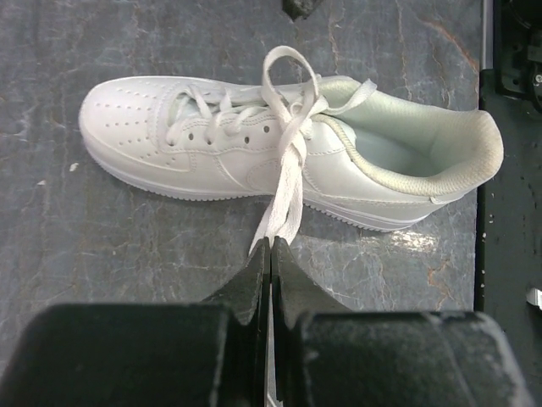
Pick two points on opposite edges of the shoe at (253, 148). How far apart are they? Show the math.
Actual size ≈ 26.3 cm
Opposite edges: (101, 166), (492, 120)
Apparent size = sqrt((492 - 101)^2 + (166 - 120)^2) = 394 px
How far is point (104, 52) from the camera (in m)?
0.300
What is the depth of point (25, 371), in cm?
3.0
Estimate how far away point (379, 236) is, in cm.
28.4
